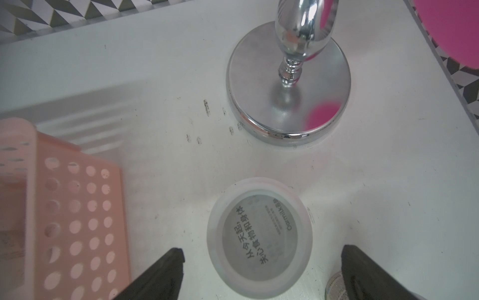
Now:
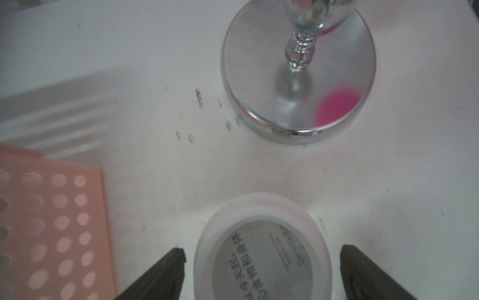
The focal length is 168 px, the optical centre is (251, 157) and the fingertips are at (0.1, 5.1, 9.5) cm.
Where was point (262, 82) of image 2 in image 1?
[260, 95]
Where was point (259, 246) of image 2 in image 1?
[257, 215]
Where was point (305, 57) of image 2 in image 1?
[294, 76]
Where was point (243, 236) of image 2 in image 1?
[245, 208]
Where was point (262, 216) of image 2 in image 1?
[260, 190]
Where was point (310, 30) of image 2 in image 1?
[297, 58]
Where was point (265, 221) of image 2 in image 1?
[262, 195]
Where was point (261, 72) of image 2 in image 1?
[259, 87]
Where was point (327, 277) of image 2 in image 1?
[309, 241]
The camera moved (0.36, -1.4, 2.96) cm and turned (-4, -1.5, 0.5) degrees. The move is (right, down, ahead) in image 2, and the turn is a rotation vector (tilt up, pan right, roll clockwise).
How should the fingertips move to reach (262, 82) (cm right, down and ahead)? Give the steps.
In image 1: (260, 95)
Lens distortion: small
Without the rotation = (260, 95) rotated by (4, 1.5, -0.5) degrees = (264, 81)
Shift in x = 264 − 262 = 2 px, too small to triangulate
Depth ≈ 15.8 cm
Right of the camera ≈ 1.0 cm
Down from the camera ≈ -6.6 cm
From the fingertips = (right, down, depth) − fingertips = (1.0, -6.6, 15.8) − (0.1, 5.1, 9.5) = (0.9, -11.7, 6.3) cm
If I closed now, would that point be between the fingertips? no
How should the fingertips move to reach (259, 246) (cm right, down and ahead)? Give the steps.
In image 1: (257, 215)
Lens distortion: small
Without the rotation = (257, 215) rotated by (4, 1.5, -0.5) degrees = (262, 202)
Shift in y = 202 − 246 = -44 px
Pixels from centre = 202 − 157 = 45 px
Depth = (focal length × move down − pixels from centre × move ahead) ÷ shift = (168 × (-1.4) − 45 × 2.96) ÷ (-44) = (-235.2 − 133.2) ÷ (-44) = -368.4 ÷ (-44) = 8.4 cm
Right of the camera ≈ 0.4 cm
Down from the camera ≈ 4.2 cm
From the fingertips = (right, down, depth) − fingertips = (0.4, 4.2, 8.4) − (0.1, 5.1, 9.5) = (0.3, -0.9, -1.1) cm
If I closed now, would that point be between the fingertips? maybe
